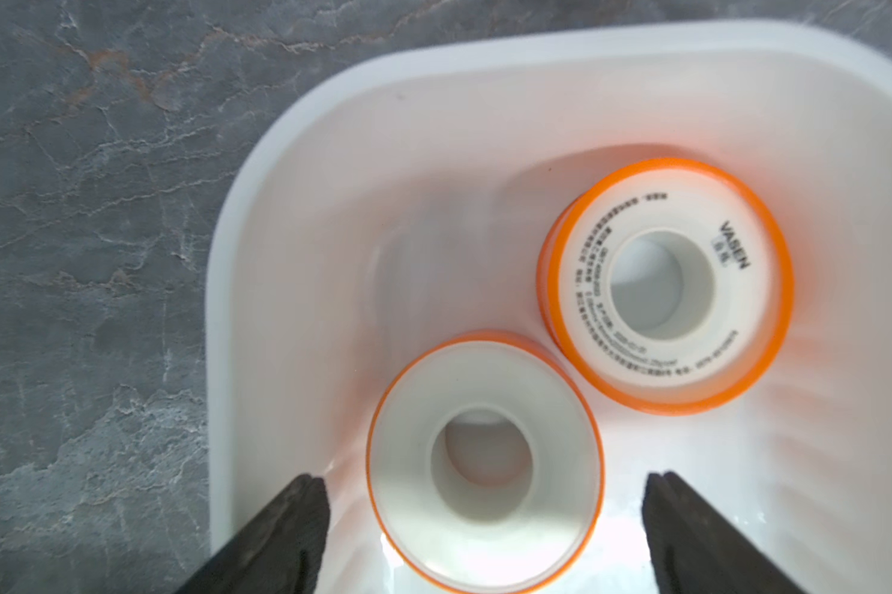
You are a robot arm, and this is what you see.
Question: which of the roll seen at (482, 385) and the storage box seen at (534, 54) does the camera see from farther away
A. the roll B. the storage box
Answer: A.

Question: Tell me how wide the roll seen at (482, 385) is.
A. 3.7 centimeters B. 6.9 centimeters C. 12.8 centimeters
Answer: B.

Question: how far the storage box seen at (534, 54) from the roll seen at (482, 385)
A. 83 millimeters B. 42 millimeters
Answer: A.

